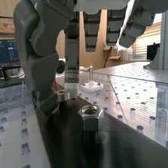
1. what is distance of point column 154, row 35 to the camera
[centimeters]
231.0 cm
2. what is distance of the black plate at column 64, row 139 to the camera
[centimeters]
8.8 cm
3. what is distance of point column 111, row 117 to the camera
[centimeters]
11.0 cm
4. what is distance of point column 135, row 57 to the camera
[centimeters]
274.2 cm
